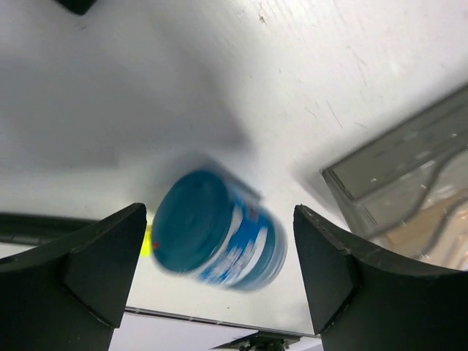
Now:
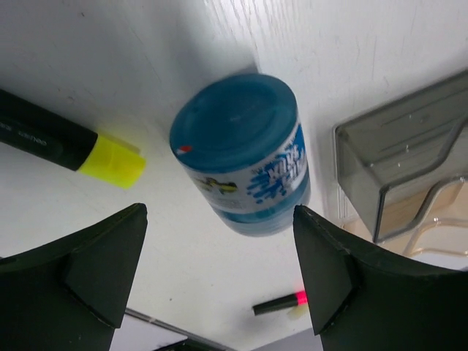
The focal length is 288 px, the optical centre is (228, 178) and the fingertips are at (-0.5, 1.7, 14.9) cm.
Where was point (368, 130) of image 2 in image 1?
[360, 163]
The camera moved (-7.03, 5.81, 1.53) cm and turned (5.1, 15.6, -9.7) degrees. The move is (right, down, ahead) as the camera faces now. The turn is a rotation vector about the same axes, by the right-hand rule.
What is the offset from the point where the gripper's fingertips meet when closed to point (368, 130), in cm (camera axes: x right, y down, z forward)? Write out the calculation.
In image 1: (360, 163)
Lens distortion: small
Without the rotation = (360, 163) rotated by (-5.1, -15.6, 9.7) degrees = (273, 203)
Shift in x = 273 - 368 = -95 px
Pixels from centre = 273 - 228 = 45 px
Depth = (focal length * move right - pixels from centre * move ahead) / shift = (288 * (-7.03) - 45 * 1.53) / (-95) = (-2024.64 - 68.85) / (-95) = -2093.49 / (-95) = 22.0 cm
Right of the camera = (x - centre x) * depth / focal length = (368 - 228) * 22.0 / 288 = 10.7 cm
Down from the camera = (y - centre y) * depth / focal length = (130 - 178) * 22.0 / 288 = -3.7 cm
From the fingertips = (right, down, depth) - fingertips = (10.7, -3.7, 22.0) - (-0.5, 1.7, 14.9) = (11.2, -5.4, 7.1) cm
Between the fingers? no
